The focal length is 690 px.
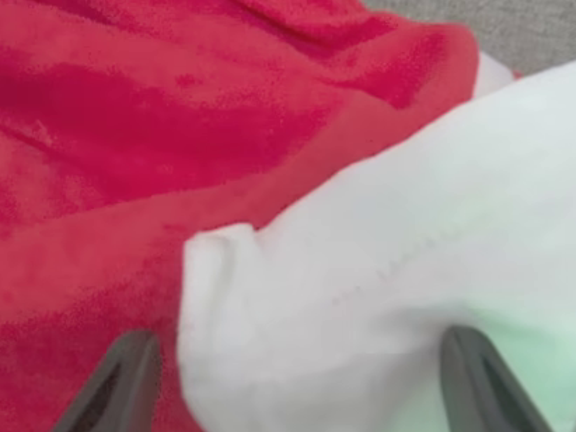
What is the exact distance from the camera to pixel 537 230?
0.112 meters

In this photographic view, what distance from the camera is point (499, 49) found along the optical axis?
0.171 metres

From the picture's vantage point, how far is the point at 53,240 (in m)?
0.133

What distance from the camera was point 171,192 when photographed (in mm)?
136

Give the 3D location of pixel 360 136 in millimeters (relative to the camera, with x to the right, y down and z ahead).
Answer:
(14, -15, 134)

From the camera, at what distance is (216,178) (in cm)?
14.6

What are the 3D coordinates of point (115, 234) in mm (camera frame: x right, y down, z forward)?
(-32, 4, 131)

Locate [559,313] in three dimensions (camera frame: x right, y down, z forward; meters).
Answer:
(0.043, 0.016, 0.109)

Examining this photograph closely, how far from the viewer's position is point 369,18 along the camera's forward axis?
0.153 m

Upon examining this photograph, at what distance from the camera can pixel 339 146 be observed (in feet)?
0.437

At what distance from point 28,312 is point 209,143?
4.9 cm

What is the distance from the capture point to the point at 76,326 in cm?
12.5

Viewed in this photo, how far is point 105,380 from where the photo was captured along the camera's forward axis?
0.304ft

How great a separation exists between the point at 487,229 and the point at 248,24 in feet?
0.242

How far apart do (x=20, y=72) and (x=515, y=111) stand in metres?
0.096
